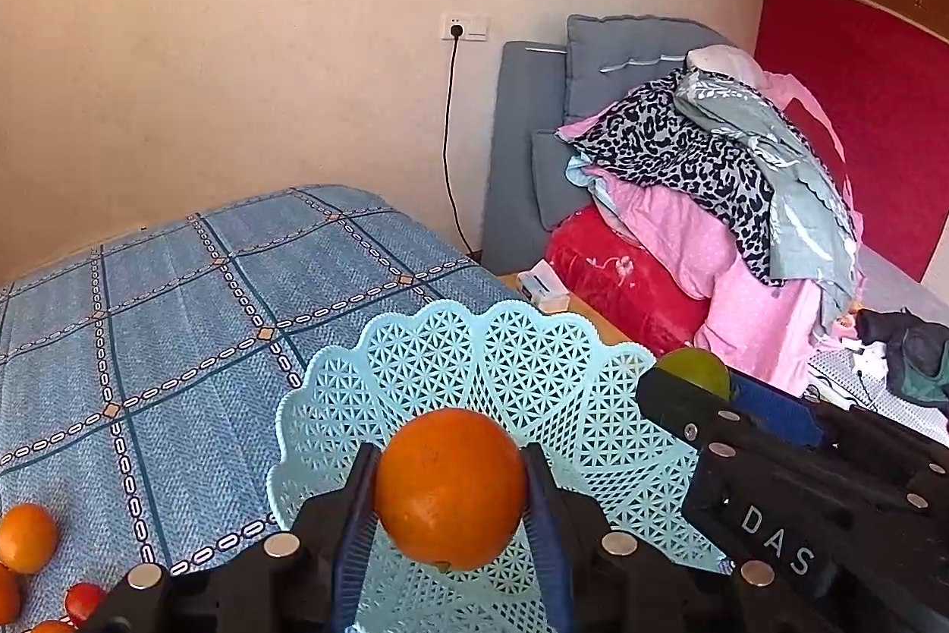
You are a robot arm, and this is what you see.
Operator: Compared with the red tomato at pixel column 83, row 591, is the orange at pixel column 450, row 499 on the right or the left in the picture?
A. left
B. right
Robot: B
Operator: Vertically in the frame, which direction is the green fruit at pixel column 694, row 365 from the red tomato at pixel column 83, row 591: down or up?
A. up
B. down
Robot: A
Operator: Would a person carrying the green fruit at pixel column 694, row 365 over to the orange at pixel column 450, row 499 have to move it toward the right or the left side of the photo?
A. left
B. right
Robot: A
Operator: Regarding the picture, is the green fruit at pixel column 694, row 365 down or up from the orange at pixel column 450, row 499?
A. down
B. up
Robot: B
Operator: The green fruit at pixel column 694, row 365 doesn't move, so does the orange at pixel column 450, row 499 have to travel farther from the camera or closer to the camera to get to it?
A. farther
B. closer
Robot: A
